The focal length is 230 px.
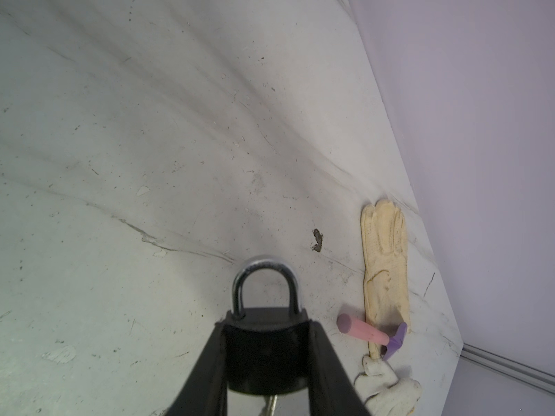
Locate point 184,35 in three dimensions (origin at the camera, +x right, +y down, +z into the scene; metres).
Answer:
(-0.093, -0.162, 0.228)

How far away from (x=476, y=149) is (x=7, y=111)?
1.925ft

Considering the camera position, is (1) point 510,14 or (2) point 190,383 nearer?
(2) point 190,383

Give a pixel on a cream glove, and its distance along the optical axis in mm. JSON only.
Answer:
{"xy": [386, 259], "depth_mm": 426}

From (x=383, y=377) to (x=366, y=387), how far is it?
0.139 ft

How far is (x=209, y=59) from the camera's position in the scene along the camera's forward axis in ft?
0.799

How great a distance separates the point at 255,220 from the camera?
0.274 meters

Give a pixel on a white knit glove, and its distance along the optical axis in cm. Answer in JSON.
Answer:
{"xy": [388, 387], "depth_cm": 42.3}

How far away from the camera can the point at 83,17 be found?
0.181m

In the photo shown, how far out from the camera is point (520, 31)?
1.014 feet

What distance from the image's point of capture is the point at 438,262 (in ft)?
1.935

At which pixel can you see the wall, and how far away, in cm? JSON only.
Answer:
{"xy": [518, 144], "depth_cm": 37.3}

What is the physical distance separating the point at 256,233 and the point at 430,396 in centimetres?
58.3

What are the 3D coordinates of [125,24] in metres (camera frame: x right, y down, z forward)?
(-0.134, -0.151, 0.199)

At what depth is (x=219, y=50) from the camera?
0.250 metres

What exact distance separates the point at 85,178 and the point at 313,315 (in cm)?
29.9

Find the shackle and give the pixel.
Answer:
(263, 266)

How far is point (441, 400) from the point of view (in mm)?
574

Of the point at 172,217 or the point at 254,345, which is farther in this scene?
the point at 172,217

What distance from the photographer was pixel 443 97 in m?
0.399

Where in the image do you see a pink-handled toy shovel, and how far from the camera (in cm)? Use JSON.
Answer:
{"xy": [364, 330], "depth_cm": 35.5}

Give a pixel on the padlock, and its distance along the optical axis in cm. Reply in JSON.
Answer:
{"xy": [265, 356], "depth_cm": 8.3}

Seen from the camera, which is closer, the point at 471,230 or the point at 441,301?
the point at 471,230
